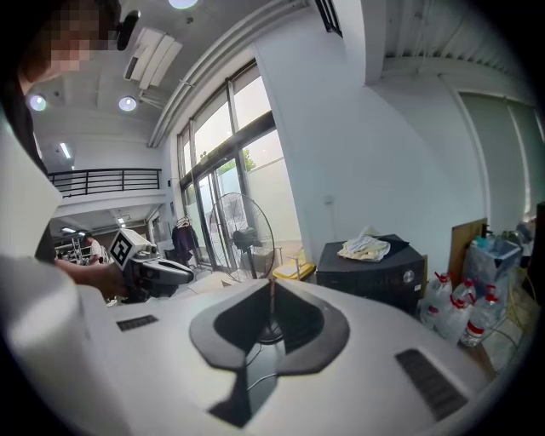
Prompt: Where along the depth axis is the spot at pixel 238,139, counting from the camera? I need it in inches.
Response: The depth is 81.0 in.

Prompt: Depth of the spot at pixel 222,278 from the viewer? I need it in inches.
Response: I'd say 103.1 in.

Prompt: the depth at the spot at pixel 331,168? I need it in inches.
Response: About 47.4 in.

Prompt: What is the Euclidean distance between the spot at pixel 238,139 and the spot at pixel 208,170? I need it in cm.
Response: Close to 117.1 cm.

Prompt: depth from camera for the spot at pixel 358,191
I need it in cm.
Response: I'd estimate 110.7 cm.

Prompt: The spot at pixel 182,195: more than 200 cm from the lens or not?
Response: Yes

